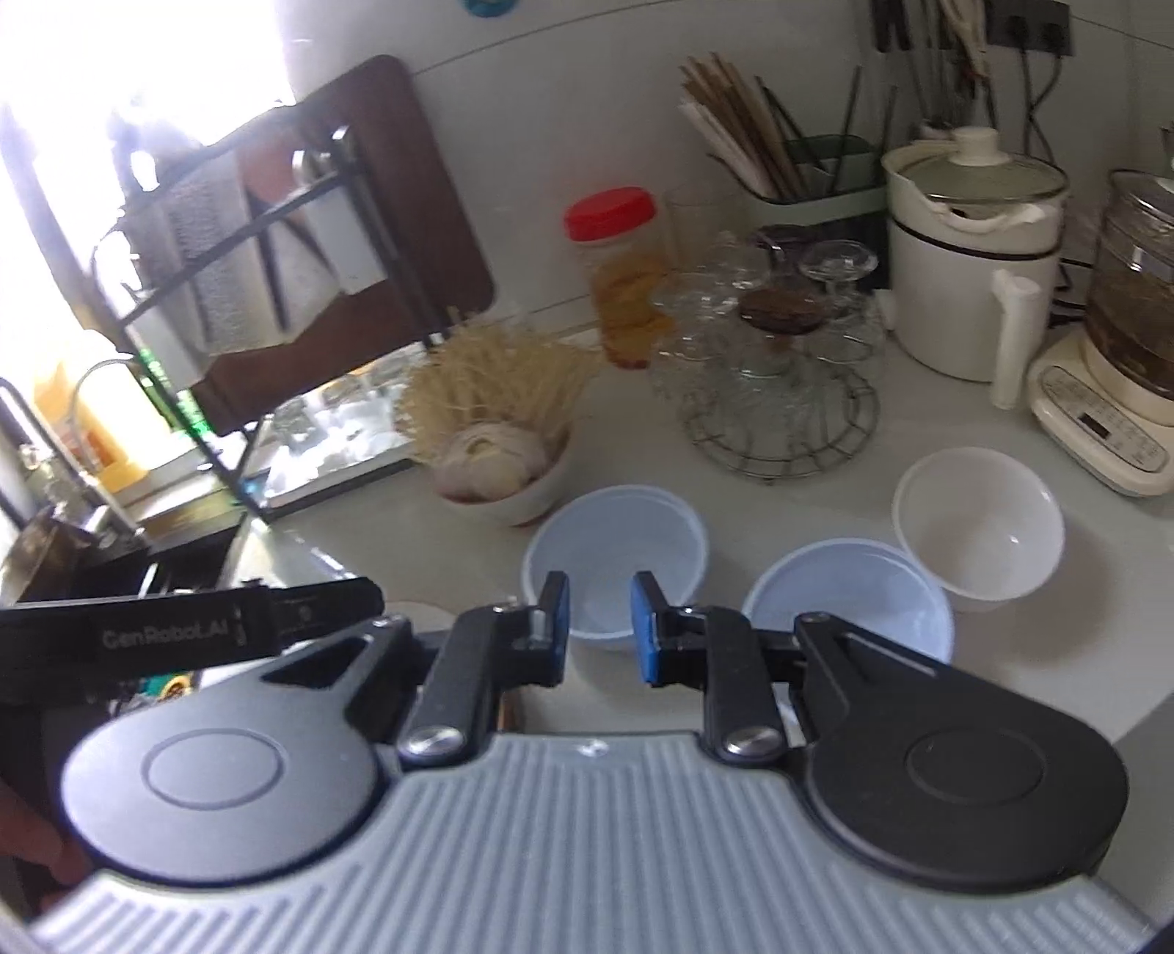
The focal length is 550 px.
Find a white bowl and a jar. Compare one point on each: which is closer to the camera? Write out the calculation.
White bowl: at (976, 514), depth: about 31.5 cm
Jar: at (613, 230), depth: about 47.7 cm
Compare the depths: 31.5 < 47.7
Answer: white bowl
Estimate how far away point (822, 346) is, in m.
0.35
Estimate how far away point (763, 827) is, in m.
0.04
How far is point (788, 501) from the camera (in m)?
0.38
